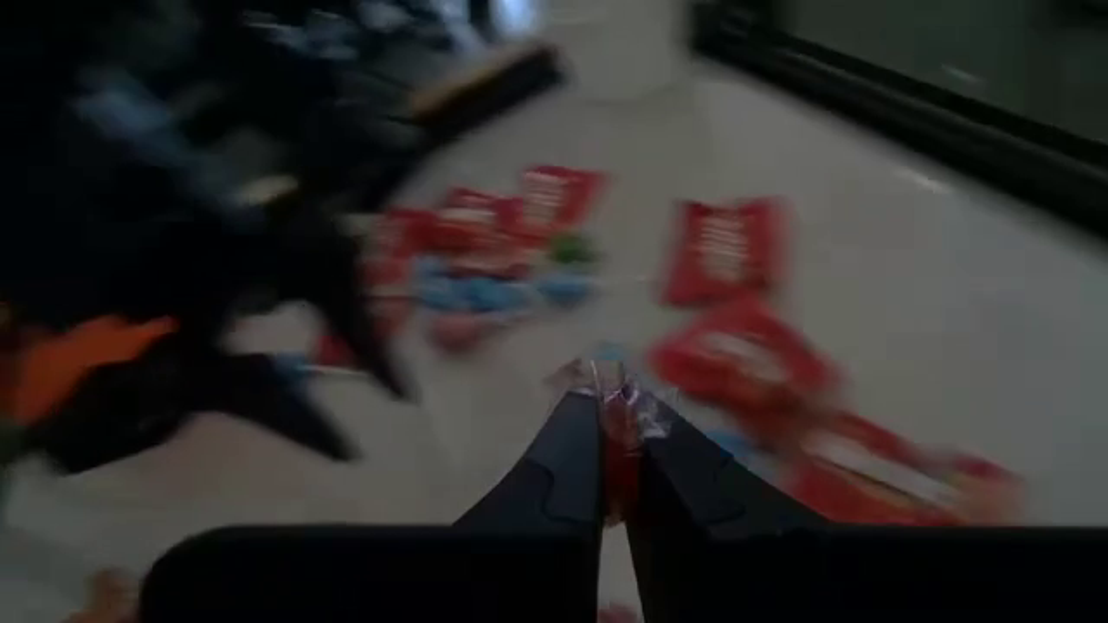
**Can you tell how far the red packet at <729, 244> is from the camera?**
13.7 inches

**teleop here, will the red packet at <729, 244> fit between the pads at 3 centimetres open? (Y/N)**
N

